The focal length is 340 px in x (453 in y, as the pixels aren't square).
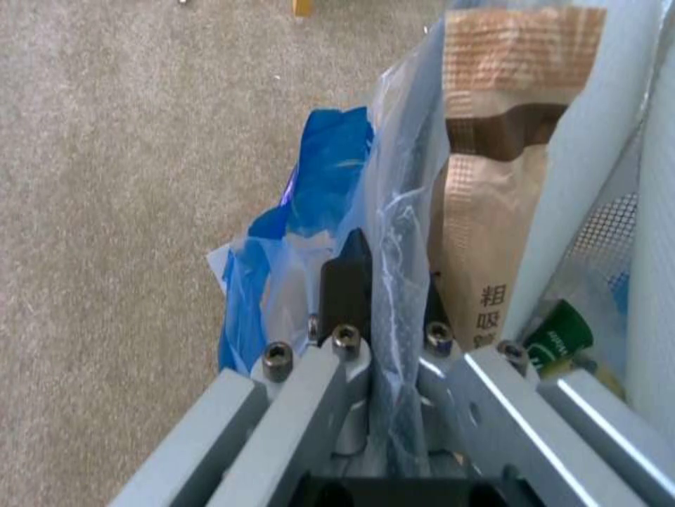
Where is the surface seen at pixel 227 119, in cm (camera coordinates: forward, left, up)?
(44.7, 14.3, 13.4)

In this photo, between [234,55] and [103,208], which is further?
[234,55]

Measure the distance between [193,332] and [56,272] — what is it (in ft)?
0.458

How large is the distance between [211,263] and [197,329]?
0.055 m

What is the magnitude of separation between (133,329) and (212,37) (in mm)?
329

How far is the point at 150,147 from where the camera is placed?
407 mm

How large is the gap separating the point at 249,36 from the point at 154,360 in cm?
37.0

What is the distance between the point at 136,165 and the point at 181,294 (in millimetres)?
134

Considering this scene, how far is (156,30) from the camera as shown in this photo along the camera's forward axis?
0.472m

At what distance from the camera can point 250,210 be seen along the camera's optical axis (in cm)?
41.1

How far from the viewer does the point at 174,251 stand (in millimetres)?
373

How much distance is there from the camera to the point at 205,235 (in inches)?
15.24

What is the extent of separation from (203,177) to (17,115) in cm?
20.8

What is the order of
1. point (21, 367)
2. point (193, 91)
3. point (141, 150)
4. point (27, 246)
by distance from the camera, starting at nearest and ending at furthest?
point (21, 367) → point (27, 246) → point (141, 150) → point (193, 91)

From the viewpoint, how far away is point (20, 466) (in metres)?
0.283

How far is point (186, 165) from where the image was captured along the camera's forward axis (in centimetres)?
41.1

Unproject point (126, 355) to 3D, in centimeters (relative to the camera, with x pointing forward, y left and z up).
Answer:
(32.9, 20.3, -7.2)

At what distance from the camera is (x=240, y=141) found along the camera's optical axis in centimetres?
44.0

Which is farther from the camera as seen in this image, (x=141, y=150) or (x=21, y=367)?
(x=141, y=150)

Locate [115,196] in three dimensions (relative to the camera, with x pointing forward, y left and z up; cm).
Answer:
(37.7, 24.5, 5.0)

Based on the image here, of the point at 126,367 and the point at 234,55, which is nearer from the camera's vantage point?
the point at 126,367

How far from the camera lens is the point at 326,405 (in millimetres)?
81

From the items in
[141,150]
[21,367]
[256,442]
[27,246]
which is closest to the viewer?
[256,442]
